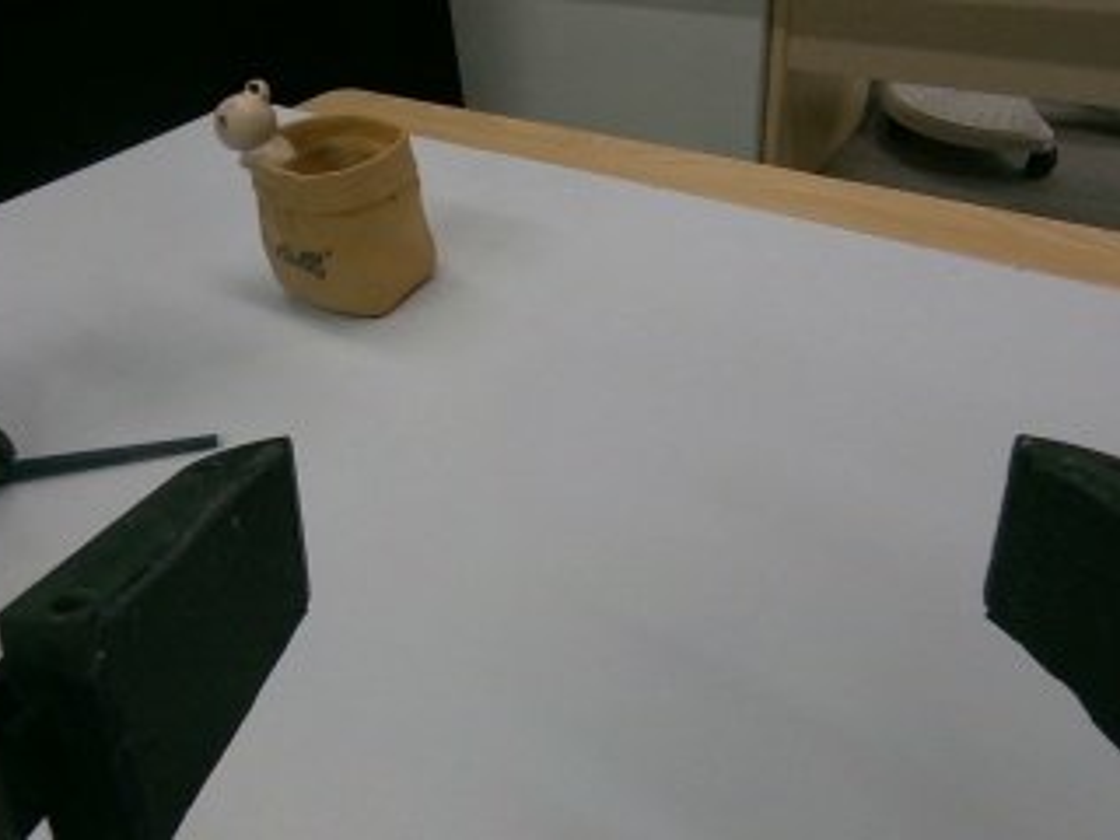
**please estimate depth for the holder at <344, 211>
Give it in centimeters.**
Approximately 33.8 centimeters.

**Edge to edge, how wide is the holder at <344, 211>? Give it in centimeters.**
About 7.7 centimeters, judging by the image.

